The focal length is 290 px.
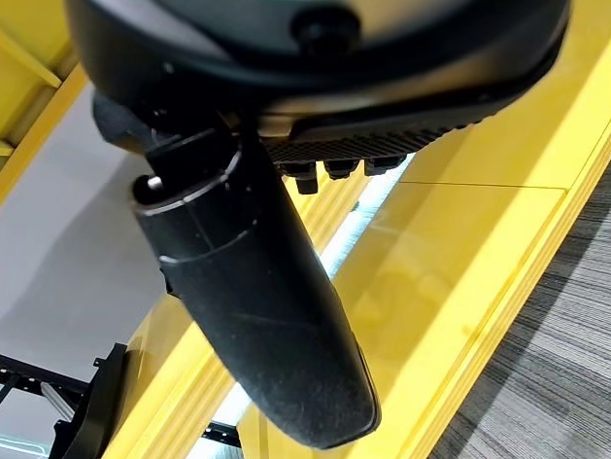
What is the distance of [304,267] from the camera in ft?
0.196

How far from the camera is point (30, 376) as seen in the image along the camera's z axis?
588 mm

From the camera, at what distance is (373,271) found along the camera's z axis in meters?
0.696

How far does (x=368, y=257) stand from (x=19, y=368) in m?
0.791

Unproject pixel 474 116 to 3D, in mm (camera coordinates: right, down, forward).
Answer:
(36, -24, 63)

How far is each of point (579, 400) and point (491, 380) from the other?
0.455ft

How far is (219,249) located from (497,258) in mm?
579

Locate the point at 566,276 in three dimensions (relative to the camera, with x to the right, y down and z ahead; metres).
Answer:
(0.520, 0.094, 0.578)

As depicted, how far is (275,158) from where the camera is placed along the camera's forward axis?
0.084 meters

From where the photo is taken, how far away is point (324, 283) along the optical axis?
0.211ft

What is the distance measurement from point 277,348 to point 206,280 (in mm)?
21

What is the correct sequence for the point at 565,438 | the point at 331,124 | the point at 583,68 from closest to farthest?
1. the point at 331,124
2. the point at 565,438
3. the point at 583,68

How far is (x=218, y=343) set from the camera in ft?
0.199

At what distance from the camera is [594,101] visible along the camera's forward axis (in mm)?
535

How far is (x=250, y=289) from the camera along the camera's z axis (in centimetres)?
5.6

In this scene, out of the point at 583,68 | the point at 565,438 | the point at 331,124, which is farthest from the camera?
the point at 583,68

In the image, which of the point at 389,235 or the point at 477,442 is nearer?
the point at 477,442

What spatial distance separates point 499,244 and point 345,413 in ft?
1.843

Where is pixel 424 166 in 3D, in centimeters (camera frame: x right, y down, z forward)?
(31.1, -16.4, 76.9)

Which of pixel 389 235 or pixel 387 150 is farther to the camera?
pixel 389 235

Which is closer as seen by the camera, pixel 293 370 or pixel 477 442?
pixel 293 370

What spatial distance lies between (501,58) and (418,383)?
0.550 m

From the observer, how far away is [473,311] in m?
0.490
